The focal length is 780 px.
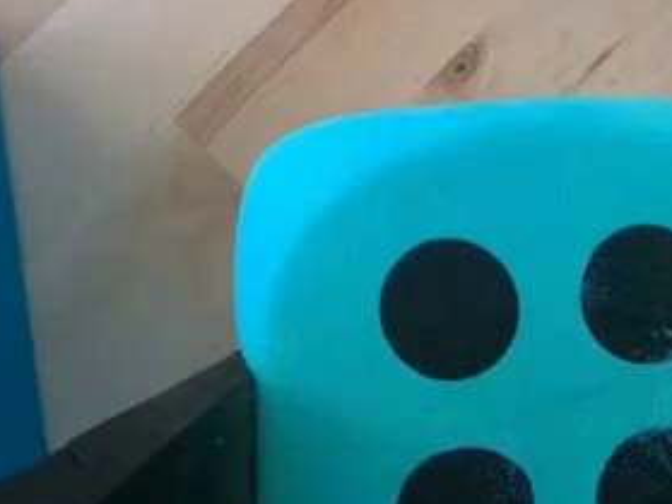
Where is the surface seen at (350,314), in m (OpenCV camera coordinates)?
(0.002, 0.008, 0.097)

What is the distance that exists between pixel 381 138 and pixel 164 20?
147mm

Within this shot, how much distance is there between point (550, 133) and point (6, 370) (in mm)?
153

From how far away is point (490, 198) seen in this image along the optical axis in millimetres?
95

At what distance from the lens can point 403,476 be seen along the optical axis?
96 mm

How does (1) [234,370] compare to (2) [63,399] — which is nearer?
(1) [234,370]

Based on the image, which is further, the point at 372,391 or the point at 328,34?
the point at 328,34

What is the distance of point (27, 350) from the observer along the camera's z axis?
0.704 feet

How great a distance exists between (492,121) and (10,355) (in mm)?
149

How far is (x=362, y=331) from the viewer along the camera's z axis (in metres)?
0.10

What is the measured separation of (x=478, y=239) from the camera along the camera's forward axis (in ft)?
0.31

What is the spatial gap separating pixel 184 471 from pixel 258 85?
6.22 inches

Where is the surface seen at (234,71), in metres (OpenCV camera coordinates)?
(-0.027, -0.051, 0.225)

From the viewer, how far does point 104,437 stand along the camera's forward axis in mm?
82

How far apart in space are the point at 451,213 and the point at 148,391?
0.15 metres

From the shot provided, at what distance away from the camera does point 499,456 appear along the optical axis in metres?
0.10

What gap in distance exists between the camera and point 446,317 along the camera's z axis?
0.10 metres

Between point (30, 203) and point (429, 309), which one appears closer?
point (429, 309)

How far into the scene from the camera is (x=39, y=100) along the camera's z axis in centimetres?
22.7

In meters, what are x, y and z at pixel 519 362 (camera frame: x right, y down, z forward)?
(0.023, 0.014, 0.094)
